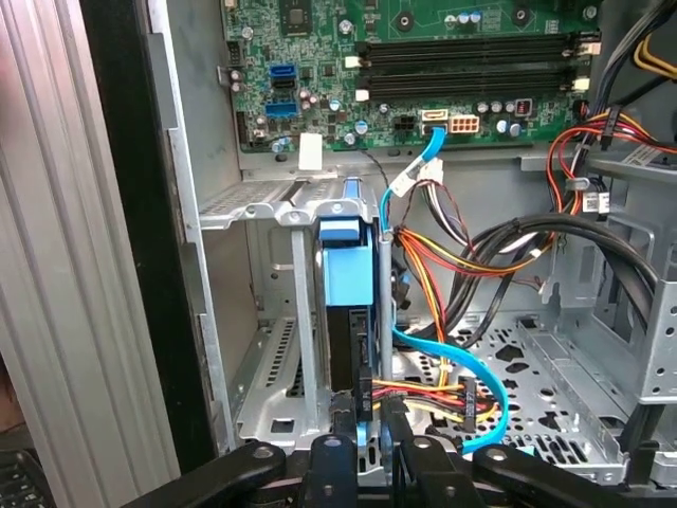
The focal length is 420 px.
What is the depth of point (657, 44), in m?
0.28
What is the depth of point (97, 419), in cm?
41.4
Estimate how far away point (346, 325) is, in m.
0.20
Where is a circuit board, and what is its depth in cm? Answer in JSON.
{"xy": [294, 84], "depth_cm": 28.5}
